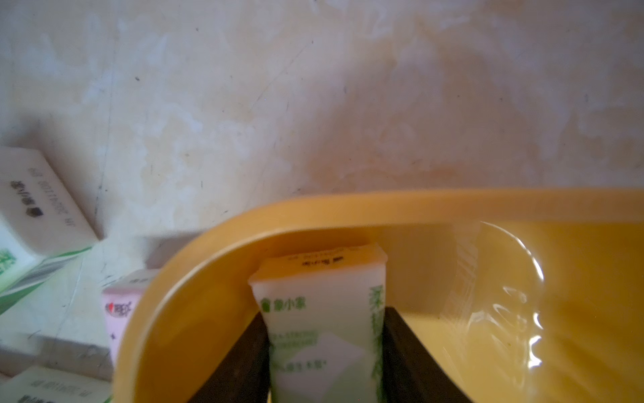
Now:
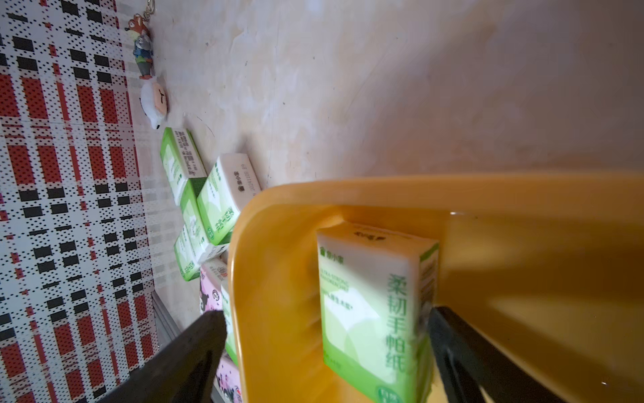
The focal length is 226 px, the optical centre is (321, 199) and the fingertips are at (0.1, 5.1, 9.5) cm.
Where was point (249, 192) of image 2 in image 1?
[55, 217]
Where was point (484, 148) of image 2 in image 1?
[390, 159]
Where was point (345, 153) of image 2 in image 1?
[250, 158]
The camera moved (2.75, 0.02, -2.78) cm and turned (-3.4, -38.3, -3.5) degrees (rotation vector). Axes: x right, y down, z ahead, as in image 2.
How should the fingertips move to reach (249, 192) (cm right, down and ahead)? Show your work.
In image 1: (55, 217)
Lens distortion: small
Without the rotation = (55, 217) rotated by (3.4, 38.3, 3.5) degrees = (276, 192)
Disparity in x = 276 - 249 = 27 px
Pixels from centre = 276 - 321 = -45 px
Depth = (focal length * move right - pixels from centre * move ahead) / disparity = (226 * 2.75 - (-45) * (-2.78)) / 27 = (621.5 - 125.1) / 27 = 496.4 / 27 = 18.4 cm
Right of the camera = (x - centre x) * depth / focal length = (249 - 321) * 18.4 / 226 = -5.9 cm
Down from the camera = (y - centre y) * depth / focal length = (192 - 199) * 18.4 / 226 = -0.6 cm
From the fingertips = (right, down, depth) - fingertips = (-5.9, -0.6, 18.4) - (0.1, 5.1, 9.5) = (-6.0, -5.7, 8.9) cm
Between the fingers? no
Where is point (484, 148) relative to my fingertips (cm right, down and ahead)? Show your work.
In image 1: (390, 159)
Lens distortion: small
Without the rotation = (390, 159) rotated by (3.4, 38.3, 3.5) degrees = (658, 126)
Disparity in x = 658 - 484 = 174 px
Pixels from centre = 658 - 321 = 337 px
Depth = (focal length * move right - pixels from centre * move ahead) / disparity = (226 * 2.75 - 337 * (-2.78)) / 174 = (621.5 - (-936.86)) / 174 = 1558.36 / 174 = 9.0 cm
Right of the camera = (x - centre x) * depth / focal length = (484 - 321) * 9.0 / 226 = 6.5 cm
Down from the camera = (y - centre y) * depth / focal length = (148 - 199) * 9.0 / 226 = -2.0 cm
From the fingertips = (right, down, depth) - fingertips = (6.5, -2.0, 9.0) - (0.1, 5.1, 9.5) = (6.4, -7.1, -0.5) cm
Between the fingers? no
